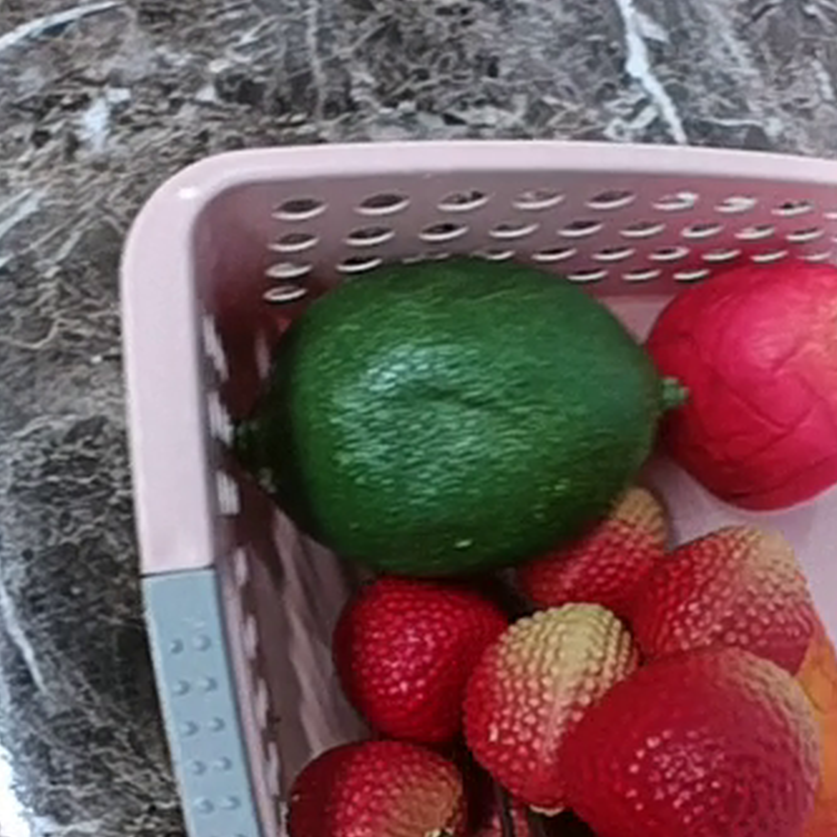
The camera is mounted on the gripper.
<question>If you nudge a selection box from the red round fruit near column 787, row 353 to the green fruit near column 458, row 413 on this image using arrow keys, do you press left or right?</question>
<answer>left</answer>
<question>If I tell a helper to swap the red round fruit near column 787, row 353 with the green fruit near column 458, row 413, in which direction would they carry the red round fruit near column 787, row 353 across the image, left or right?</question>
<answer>left</answer>
